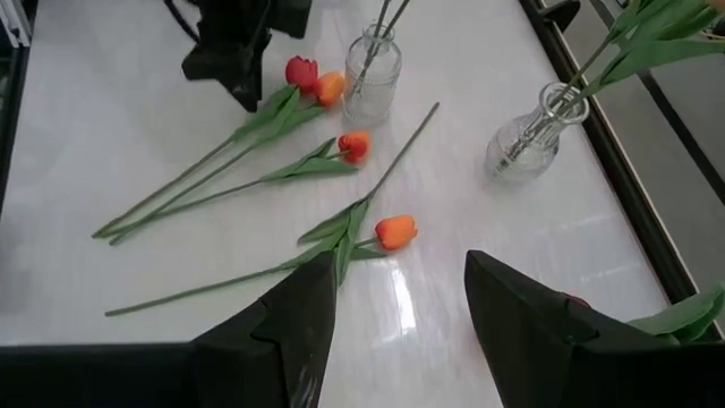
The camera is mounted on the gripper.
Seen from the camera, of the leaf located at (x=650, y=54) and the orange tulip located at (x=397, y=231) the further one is the orange tulip.
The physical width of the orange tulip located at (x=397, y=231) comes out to 41 mm.
